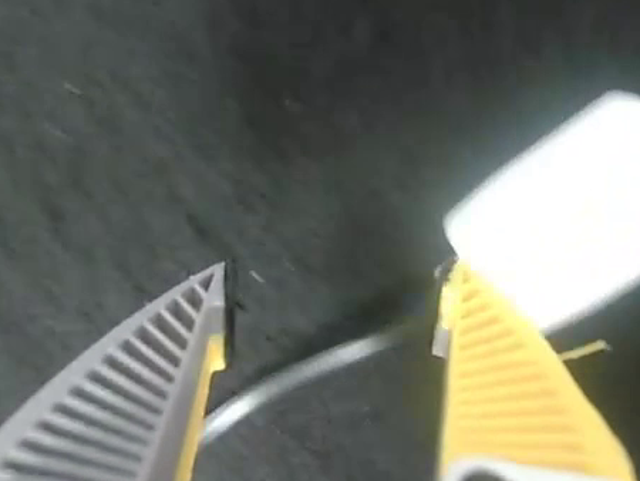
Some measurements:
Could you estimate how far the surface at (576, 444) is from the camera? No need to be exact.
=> 9 cm.
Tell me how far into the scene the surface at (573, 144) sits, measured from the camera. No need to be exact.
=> 15 cm.
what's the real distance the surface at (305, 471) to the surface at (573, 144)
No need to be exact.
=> 11 cm.
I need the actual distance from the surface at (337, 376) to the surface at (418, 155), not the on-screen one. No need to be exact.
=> 6 cm.
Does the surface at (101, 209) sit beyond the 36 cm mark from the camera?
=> No.
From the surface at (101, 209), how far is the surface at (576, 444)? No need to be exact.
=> 11 cm.
